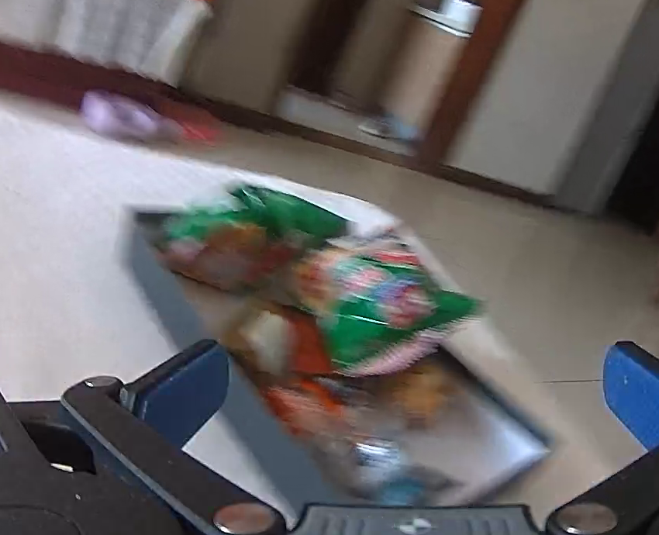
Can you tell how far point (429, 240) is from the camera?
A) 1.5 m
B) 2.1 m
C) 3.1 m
B) 2.1 m
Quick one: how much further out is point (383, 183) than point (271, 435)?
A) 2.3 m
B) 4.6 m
A) 2.3 m
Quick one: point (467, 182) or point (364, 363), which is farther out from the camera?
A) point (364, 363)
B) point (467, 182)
B) point (467, 182)
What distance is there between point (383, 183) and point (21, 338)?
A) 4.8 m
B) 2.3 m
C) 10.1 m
B) 2.3 m
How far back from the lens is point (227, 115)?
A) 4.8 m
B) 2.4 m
B) 2.4 m
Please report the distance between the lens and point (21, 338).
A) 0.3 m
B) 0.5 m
A) 0.3 m
